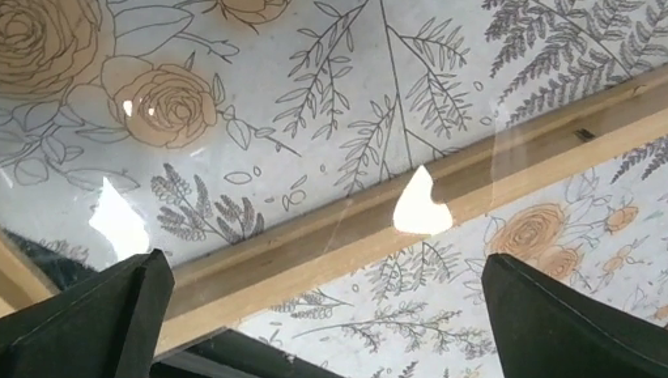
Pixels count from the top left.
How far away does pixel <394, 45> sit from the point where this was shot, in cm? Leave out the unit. 16.8
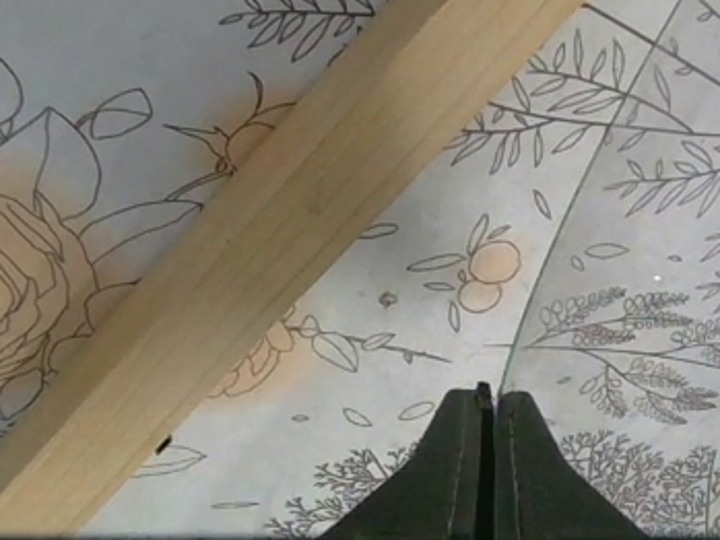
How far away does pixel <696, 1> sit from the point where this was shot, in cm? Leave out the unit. 13.9
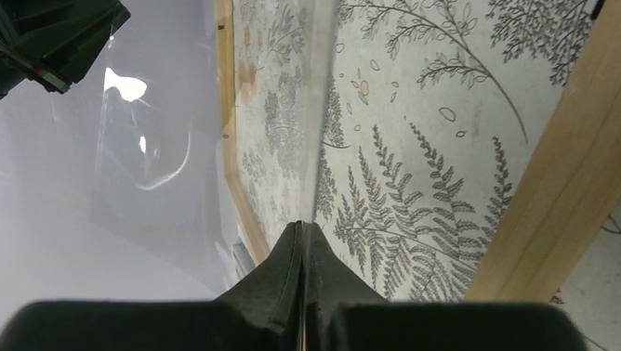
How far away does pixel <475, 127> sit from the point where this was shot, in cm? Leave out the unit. 13.1
